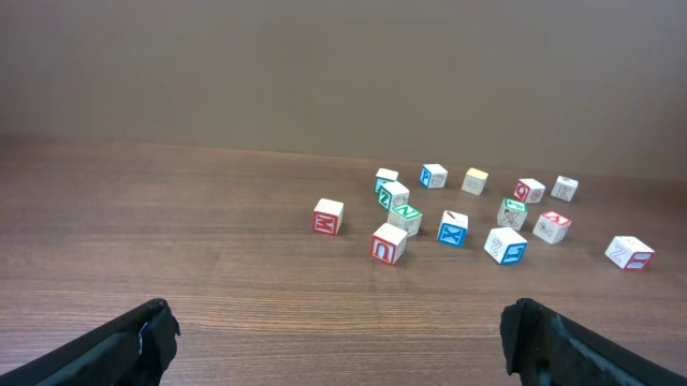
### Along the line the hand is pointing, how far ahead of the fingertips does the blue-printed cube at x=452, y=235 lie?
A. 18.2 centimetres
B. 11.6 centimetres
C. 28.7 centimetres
C

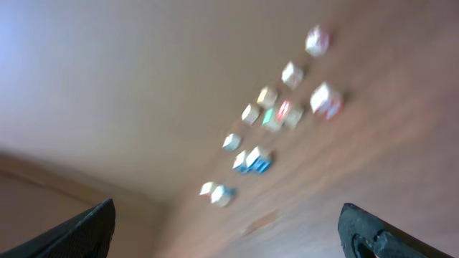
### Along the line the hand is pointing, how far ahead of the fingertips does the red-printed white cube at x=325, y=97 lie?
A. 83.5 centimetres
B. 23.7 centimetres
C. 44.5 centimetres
B

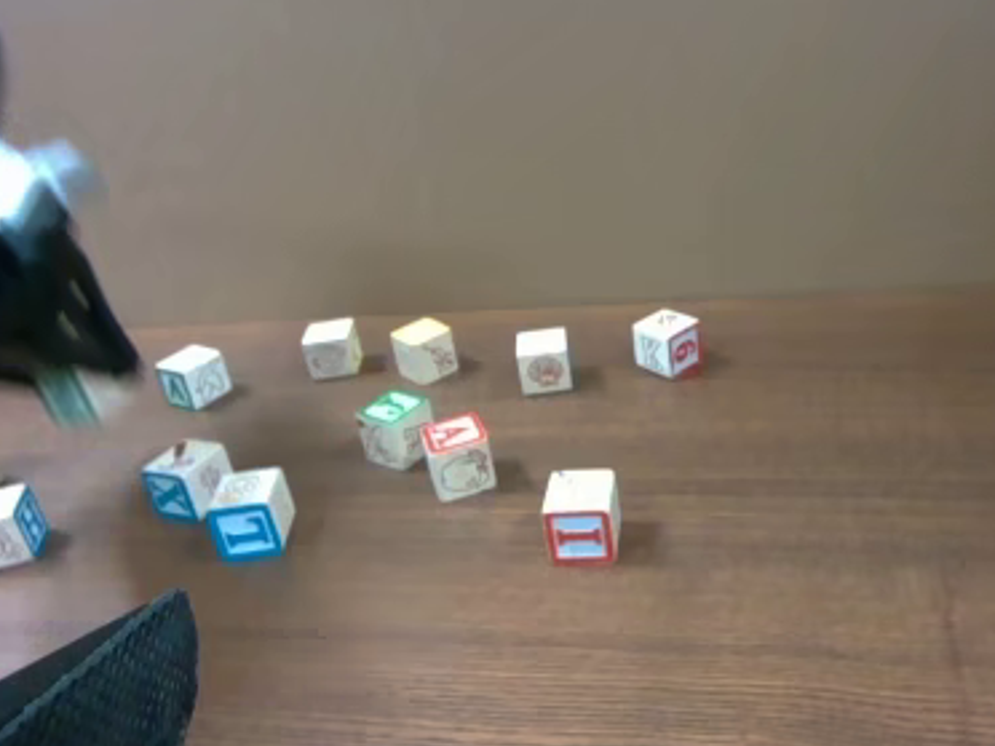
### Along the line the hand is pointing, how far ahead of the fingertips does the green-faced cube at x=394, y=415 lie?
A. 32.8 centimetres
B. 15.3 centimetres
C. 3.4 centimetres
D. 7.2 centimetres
A

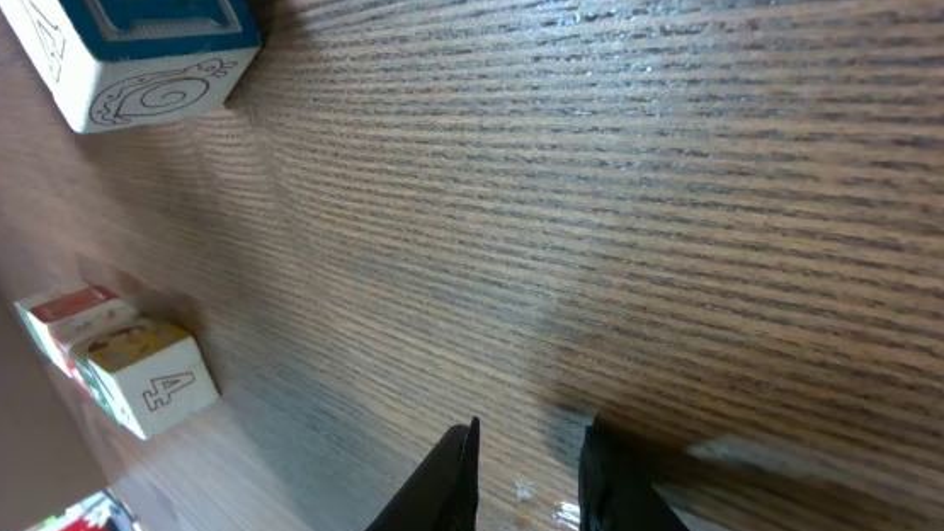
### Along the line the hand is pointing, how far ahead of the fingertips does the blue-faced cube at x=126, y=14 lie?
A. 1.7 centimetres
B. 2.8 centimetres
B

